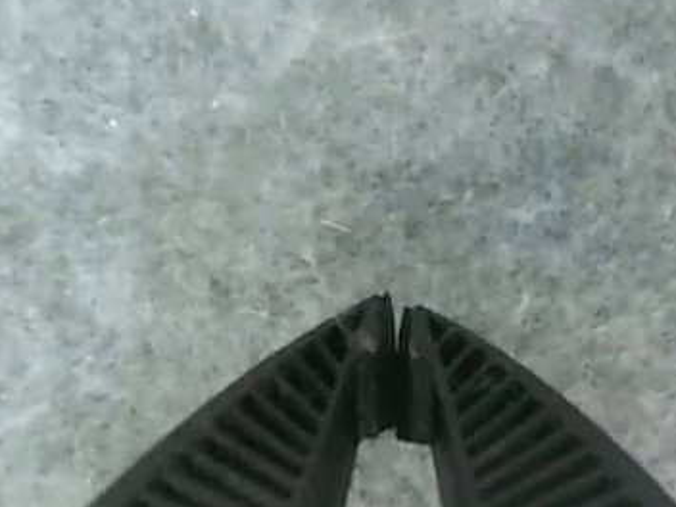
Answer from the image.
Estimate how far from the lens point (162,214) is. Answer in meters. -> 0.134m
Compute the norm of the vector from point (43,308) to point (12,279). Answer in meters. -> 0.006m
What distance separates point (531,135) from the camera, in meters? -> 0.134m
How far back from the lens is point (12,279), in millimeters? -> 135mm
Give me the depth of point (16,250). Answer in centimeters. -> 13.5cm
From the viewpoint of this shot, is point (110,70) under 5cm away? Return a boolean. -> false
